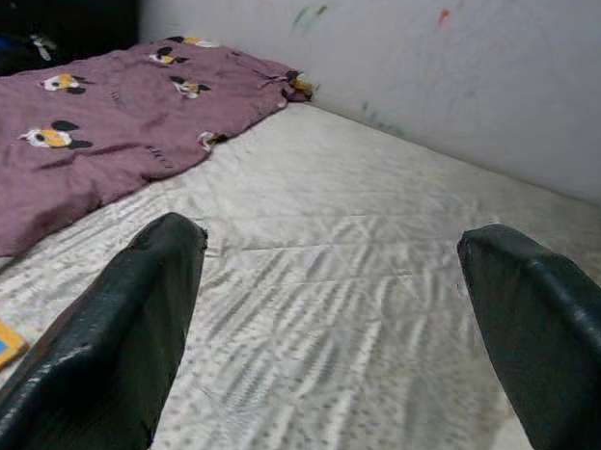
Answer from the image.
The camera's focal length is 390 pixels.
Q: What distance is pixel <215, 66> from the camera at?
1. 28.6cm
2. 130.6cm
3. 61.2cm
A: 2.
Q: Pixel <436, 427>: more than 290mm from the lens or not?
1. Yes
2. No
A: 1.
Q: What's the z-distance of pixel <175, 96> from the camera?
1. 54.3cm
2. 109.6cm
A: 2.
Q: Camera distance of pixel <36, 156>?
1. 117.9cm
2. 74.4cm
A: 2.
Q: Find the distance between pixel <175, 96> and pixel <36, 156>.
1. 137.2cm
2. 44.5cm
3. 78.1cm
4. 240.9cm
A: 2.
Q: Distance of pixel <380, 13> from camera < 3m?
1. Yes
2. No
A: 1.
